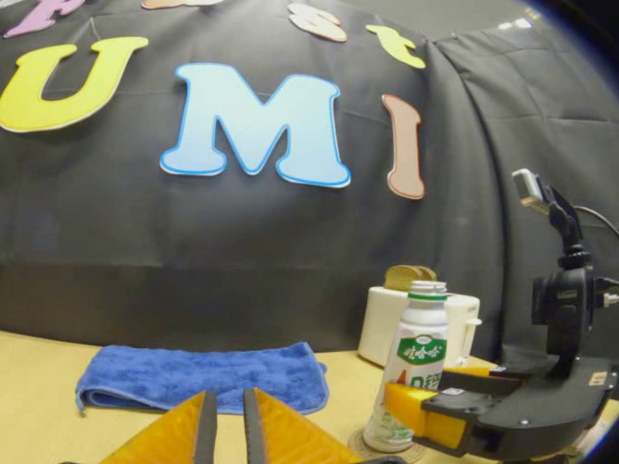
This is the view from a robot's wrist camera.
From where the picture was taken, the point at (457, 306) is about 0.365 m away.
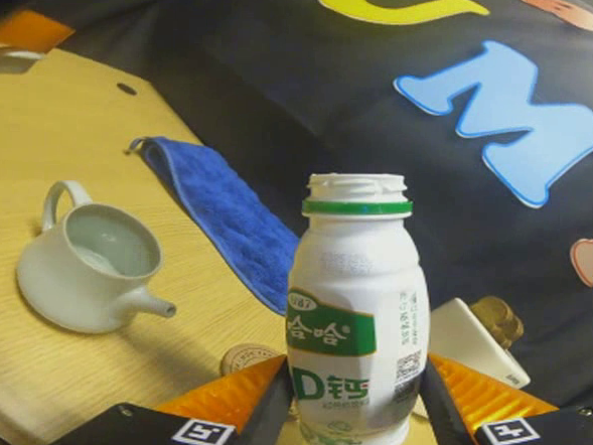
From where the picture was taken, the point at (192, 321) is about 0.232 m away.
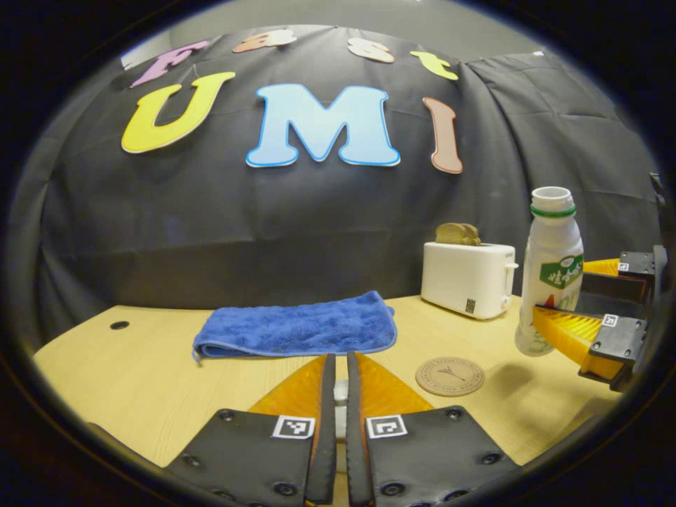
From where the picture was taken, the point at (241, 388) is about 0.190 m away.
